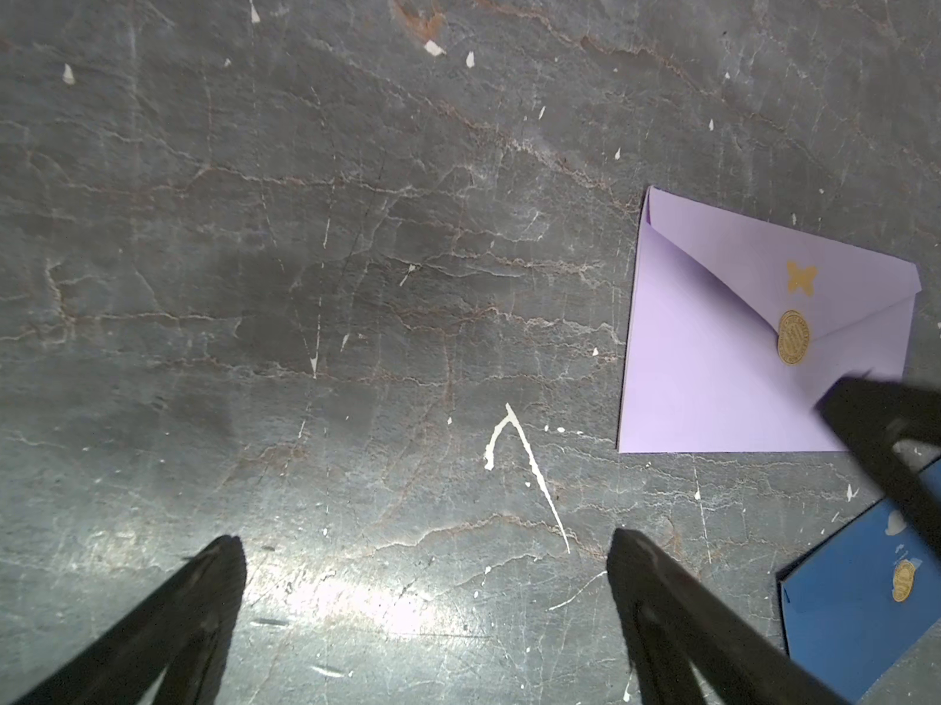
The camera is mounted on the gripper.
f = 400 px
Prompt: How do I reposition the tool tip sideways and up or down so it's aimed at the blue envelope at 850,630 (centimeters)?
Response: 25.7 cm right and 17.0 cm down, then it's aligned.

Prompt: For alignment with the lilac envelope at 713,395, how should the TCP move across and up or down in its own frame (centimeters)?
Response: The in-plane displacement from the gripper axis to the lilac envelope at 713,395 amounts to 14.0 cm right and 2.3 cm down.

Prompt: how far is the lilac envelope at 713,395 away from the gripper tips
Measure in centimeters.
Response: 17.3 cm away.

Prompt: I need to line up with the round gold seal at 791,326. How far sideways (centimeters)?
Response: Something like 19.4 cm right.

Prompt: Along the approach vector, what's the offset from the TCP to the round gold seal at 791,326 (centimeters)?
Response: Approximately 12.8 cm.

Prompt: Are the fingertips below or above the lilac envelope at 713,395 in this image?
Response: The fingertips appear below the lilac envelope at 713,395 in the image.

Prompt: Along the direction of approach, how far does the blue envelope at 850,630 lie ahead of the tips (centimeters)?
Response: It's 7.7 cm.

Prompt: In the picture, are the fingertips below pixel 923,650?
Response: No.

